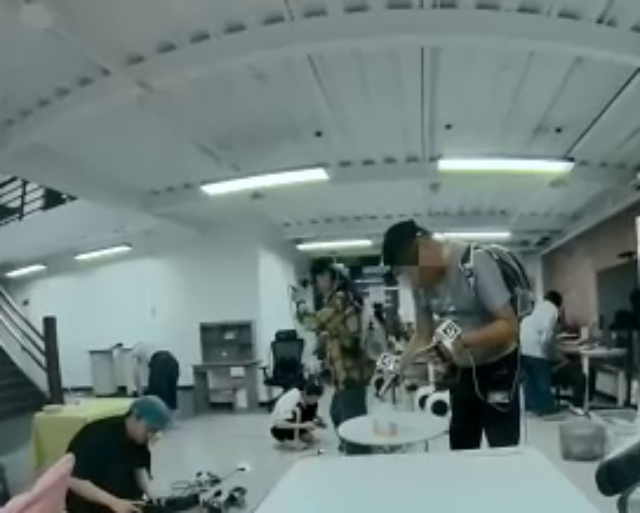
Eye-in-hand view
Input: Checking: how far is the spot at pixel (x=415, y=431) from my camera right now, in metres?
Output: Somewhere near 1.37 meters.
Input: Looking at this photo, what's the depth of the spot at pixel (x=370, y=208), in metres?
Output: 5.64 meters, roughly.
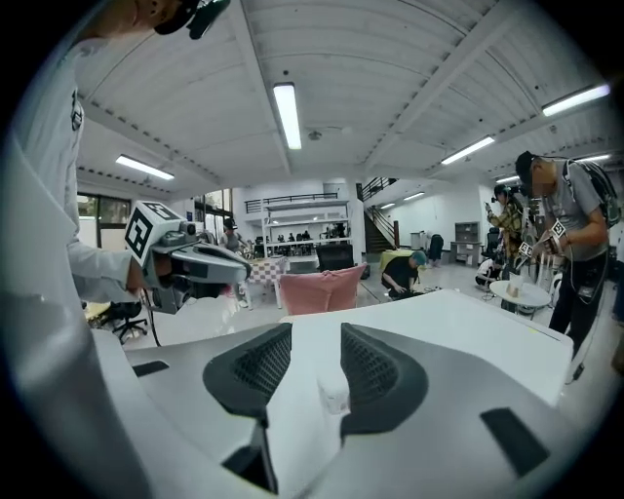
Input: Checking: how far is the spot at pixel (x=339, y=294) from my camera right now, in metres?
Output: Somewhere near 1.04 meters.
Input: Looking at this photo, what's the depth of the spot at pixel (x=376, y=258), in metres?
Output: 5.25 meters, roughly.
